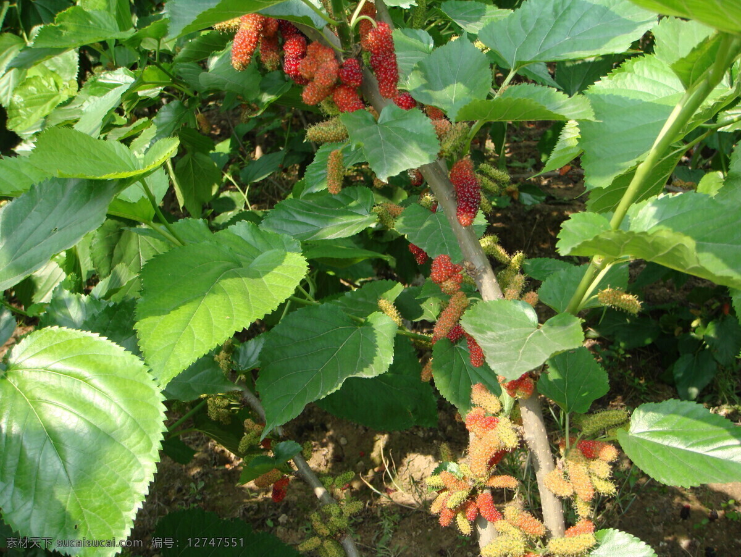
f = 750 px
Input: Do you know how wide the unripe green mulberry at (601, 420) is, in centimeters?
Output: 0.9 cm
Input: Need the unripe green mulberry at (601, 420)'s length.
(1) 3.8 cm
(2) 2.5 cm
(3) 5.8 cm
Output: 2
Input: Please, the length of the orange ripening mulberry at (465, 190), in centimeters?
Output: 3.1 cm
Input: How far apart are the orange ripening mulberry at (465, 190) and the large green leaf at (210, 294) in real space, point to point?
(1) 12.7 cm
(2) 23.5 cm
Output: 1
